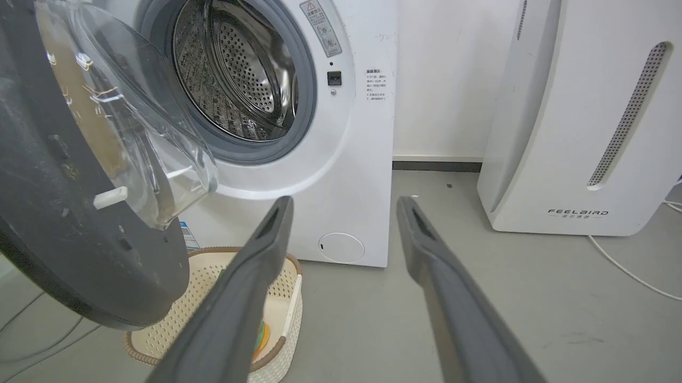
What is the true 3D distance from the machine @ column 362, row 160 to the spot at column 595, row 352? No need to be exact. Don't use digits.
Fifty-nine centimetres.
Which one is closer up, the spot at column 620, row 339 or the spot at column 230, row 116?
The spot at column 620, row 339.
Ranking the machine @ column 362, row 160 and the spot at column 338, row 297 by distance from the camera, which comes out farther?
The spot at column 338, row 297.
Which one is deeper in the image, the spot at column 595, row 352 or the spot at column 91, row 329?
The spot at column 91, row 329.
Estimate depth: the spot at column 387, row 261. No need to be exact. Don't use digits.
Seventy centimetres.
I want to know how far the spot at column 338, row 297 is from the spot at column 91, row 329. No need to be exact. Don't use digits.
Sixty centimetres.
